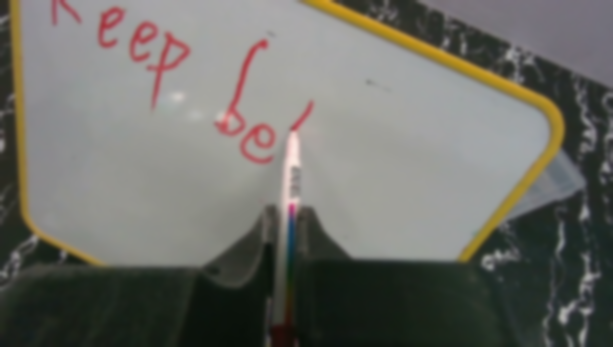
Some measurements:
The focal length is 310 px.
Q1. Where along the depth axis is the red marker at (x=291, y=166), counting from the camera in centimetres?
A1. 16.7 centimetres

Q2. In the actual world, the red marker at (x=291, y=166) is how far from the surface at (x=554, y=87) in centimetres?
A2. 60.8 centimetres

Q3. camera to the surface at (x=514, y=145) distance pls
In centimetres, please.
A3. 17.8 centimetres

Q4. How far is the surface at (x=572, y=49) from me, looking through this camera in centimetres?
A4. 55.8 centimetres

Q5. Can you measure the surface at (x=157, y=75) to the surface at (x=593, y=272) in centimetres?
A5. 55.2 centimetres

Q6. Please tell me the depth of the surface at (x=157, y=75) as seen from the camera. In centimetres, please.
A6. 20.7 centimetres

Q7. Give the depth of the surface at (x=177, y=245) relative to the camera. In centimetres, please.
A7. 25.7 centimetres

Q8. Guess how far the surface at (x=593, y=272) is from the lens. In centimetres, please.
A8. 40.9 centimetres

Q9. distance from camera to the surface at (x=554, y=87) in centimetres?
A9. 54.9 centimetres

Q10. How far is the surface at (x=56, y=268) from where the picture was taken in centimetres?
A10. 3.4 centimetres

